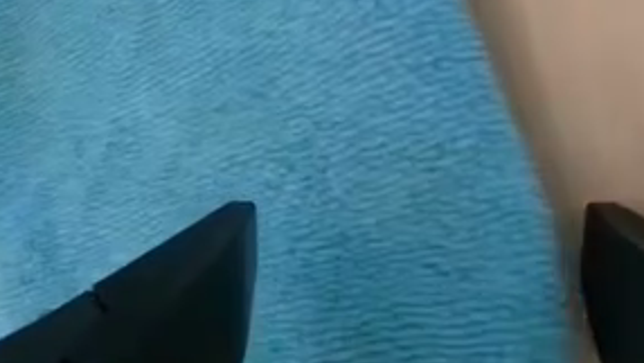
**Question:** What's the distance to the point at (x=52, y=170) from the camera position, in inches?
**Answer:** 6.4 in

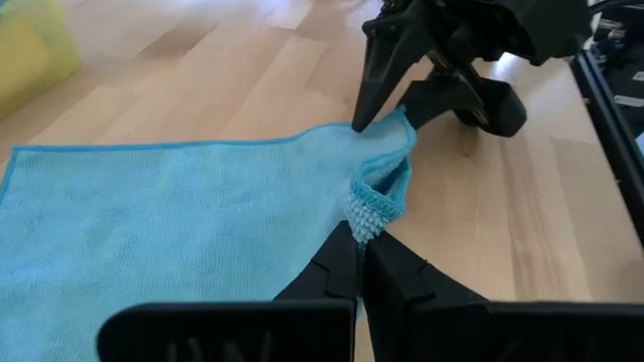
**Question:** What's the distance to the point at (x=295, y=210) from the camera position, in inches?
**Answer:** 9.0 in

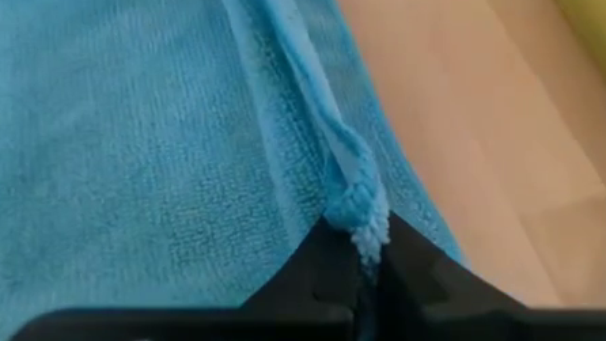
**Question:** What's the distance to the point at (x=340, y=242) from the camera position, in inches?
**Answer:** 3.1 in

